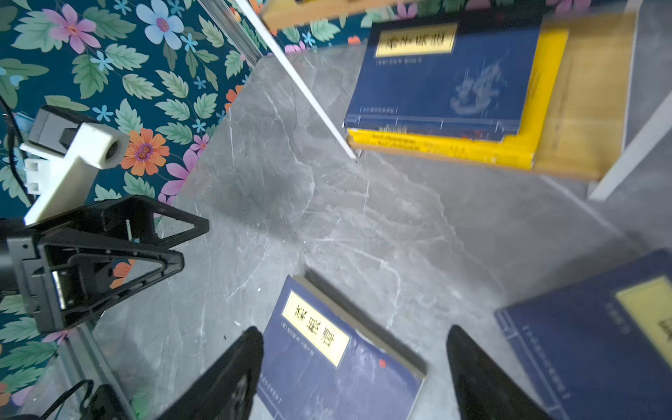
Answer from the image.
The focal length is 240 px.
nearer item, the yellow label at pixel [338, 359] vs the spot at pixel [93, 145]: spot at pixel [93, 145]
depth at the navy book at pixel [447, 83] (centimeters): 24.8
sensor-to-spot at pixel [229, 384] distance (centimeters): 6.8
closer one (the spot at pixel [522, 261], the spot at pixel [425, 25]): spot at pixel [522, 261]
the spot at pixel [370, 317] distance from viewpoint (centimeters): 27.4
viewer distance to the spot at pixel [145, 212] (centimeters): 26.4
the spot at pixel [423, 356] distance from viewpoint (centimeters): 23.9
